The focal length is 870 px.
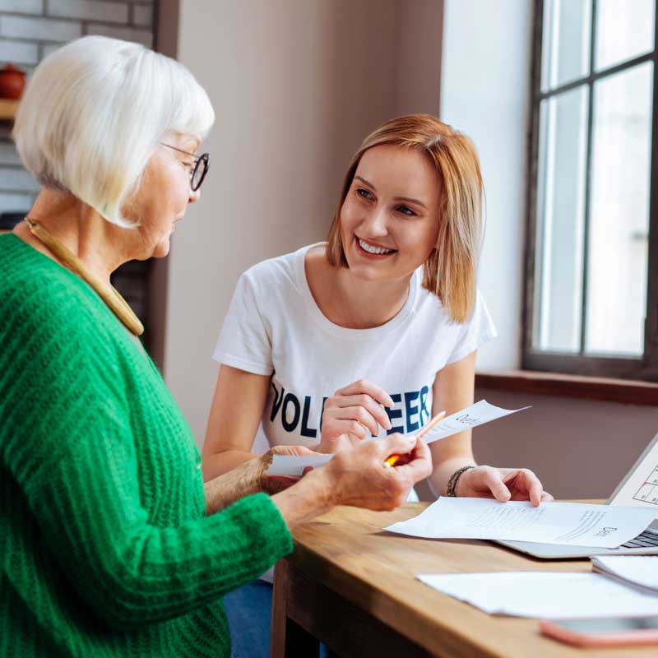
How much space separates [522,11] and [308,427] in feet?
5.75

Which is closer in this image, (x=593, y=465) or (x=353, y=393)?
(x=353, y=393)

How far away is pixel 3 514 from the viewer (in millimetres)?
851

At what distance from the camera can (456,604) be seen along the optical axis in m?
0.80

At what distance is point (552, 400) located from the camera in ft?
7.64

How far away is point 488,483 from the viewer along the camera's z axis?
1.32 metres

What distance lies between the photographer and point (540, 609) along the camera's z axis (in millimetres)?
773

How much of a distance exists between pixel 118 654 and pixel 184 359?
1.93 metres

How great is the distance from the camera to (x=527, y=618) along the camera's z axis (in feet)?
2.47

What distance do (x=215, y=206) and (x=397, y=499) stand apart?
1.97 meters

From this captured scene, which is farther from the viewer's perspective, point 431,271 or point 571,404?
point 571,404

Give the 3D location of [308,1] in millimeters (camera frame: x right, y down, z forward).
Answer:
(-68, -1098, 2924)

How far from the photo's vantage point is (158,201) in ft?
3.29

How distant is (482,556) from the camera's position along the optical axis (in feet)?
3.38

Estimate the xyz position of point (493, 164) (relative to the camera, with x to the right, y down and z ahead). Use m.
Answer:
(0.52, -0.51, 2.73)

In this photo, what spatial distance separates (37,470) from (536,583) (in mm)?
504

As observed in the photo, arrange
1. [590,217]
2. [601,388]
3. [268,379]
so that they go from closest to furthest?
[268,379]
[601,388]
[590,217]

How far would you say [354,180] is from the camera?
5.66ft

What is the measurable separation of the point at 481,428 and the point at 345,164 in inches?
41.1

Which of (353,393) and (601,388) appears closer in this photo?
(353,393)

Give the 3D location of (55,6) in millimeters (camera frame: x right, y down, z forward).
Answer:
(-956, -1129, 3051)

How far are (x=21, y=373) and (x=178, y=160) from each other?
1.07 ft

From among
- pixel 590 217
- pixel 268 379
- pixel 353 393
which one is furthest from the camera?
pixel 590 217
